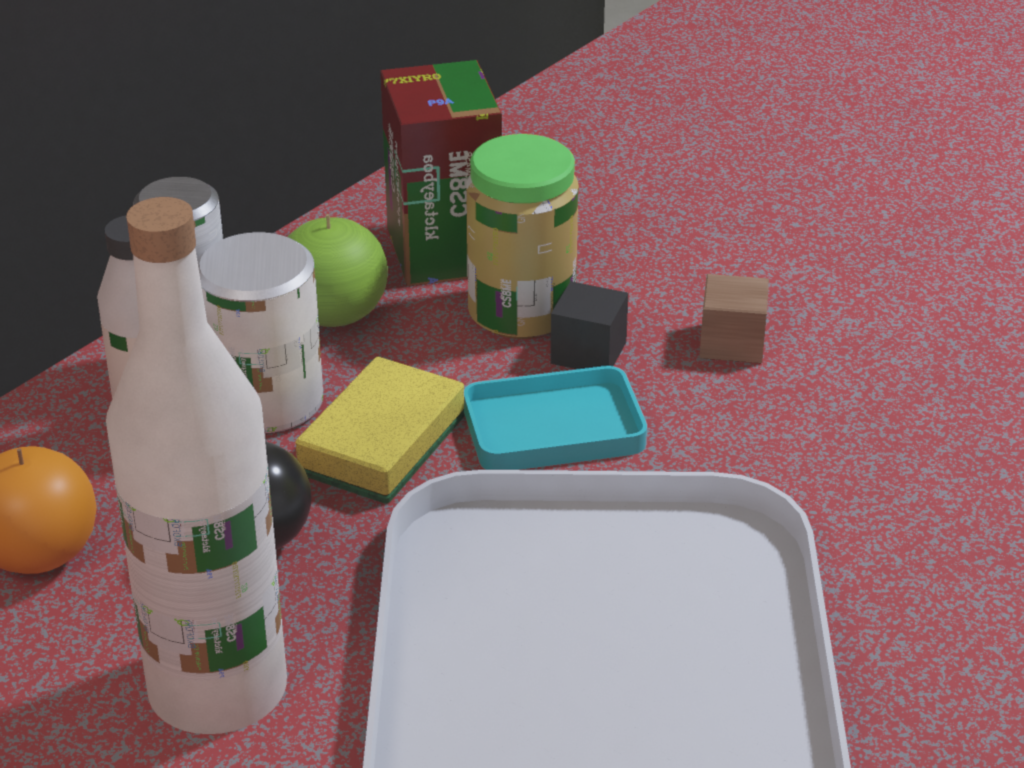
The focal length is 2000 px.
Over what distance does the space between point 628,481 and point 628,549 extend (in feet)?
0.153

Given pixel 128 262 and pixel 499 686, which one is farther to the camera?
pixel 128 262

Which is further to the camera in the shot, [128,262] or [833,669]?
[128,262]

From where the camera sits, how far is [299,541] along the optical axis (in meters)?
1.188

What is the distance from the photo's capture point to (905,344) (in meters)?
1.350

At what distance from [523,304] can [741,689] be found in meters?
0.349

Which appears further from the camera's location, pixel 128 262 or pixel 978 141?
pixel 978 141

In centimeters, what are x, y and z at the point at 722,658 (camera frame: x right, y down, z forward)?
(11.6, 15.2, 110.5)

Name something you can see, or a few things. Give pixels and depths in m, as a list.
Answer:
- sponge (381, 429): 1.230 m
- box (433, 162): 1.350 m

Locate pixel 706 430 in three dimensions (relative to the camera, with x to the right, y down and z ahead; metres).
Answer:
(0.124, 0.030, 1.274)

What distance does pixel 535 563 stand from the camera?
1.168m

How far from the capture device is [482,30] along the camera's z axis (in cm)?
203.3

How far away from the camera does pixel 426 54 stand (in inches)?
77.69

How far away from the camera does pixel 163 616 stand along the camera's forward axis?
101.7 centimetres

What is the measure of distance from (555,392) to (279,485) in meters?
0.233

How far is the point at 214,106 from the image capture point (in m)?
1.756

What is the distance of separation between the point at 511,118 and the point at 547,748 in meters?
0.683

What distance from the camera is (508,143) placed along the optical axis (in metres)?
1.322
